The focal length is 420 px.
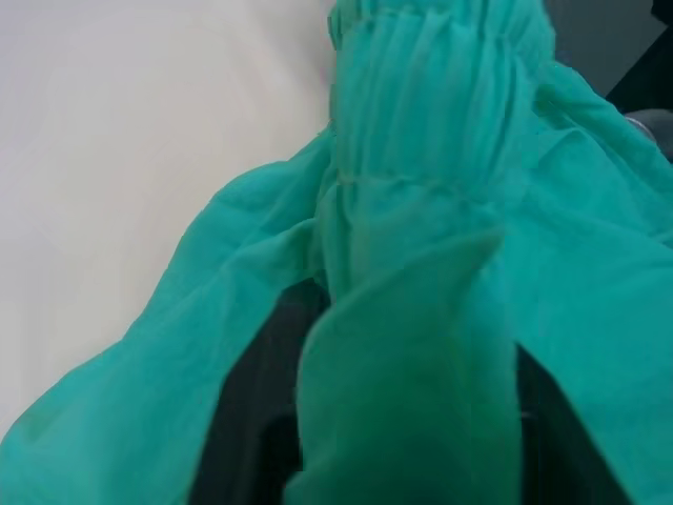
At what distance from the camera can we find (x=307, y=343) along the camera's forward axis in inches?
2.63

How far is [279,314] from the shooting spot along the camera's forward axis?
0.237 feet

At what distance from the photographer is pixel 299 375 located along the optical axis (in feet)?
0.209

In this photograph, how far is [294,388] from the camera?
6.2 centimetres
